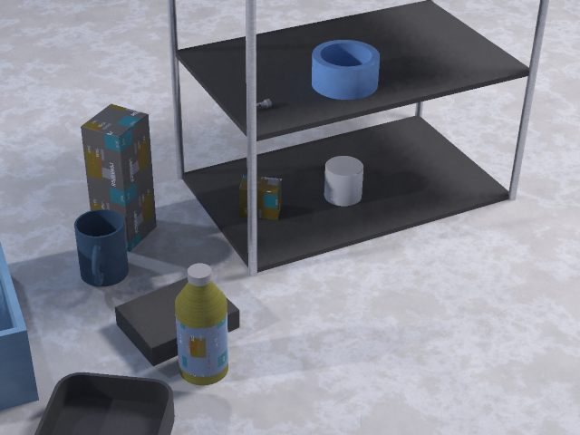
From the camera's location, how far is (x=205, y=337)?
131.8 centimetres

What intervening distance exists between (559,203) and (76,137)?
853 mm

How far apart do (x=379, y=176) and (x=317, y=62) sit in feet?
1.067

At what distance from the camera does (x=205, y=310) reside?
1.299 metres

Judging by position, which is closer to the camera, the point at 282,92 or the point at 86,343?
the point at 86,343

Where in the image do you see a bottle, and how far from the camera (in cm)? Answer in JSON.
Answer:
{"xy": [201, 328], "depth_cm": 130.8}

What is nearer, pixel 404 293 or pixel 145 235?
pixel 404 293

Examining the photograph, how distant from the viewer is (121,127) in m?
1.502

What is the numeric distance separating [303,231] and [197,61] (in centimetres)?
31.1

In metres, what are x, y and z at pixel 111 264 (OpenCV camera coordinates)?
(-0.260, 0.068, 1.510)

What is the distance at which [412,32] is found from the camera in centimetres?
170.1

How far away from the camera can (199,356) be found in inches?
52.58

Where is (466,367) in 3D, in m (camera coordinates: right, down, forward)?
(0.237, 0.202, 1.401)

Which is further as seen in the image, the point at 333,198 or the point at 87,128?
the point at 333,198

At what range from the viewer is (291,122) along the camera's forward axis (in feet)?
4.774

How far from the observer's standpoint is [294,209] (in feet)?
5.521

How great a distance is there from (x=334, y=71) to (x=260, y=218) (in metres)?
0.295

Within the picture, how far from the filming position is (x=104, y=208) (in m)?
1.572
